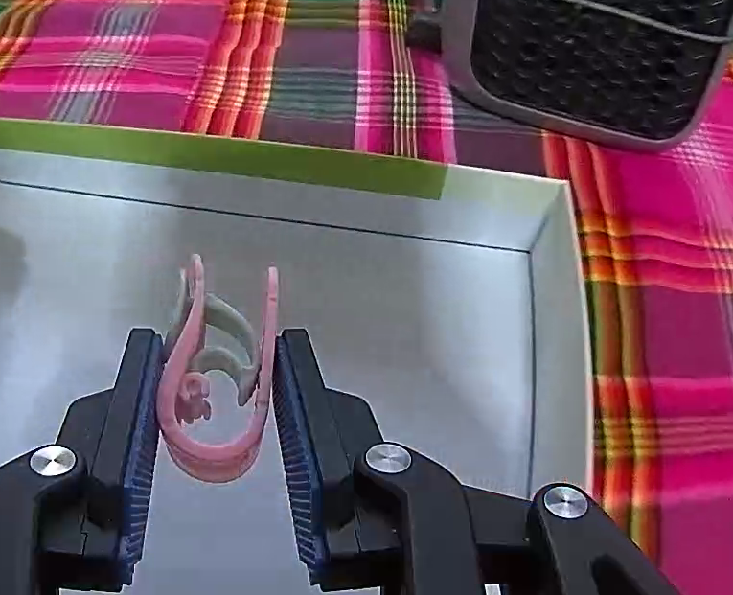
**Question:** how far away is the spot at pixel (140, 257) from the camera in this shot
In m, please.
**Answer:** 0.181

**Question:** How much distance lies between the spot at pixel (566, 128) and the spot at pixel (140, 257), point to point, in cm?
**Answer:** 16.7

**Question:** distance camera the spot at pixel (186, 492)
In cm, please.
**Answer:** 14.6

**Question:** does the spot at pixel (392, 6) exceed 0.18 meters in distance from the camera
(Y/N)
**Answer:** Y

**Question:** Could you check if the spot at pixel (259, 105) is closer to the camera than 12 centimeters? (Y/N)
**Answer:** N

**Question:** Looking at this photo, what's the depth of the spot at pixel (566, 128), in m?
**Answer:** 0.219

